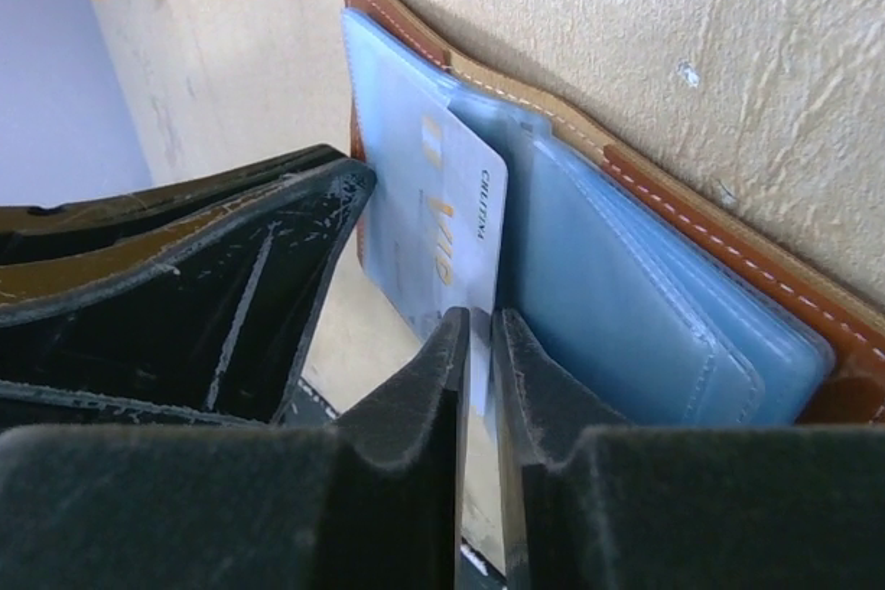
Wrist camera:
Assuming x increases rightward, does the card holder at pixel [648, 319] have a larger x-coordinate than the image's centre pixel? yes
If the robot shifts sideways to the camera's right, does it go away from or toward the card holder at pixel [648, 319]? toward
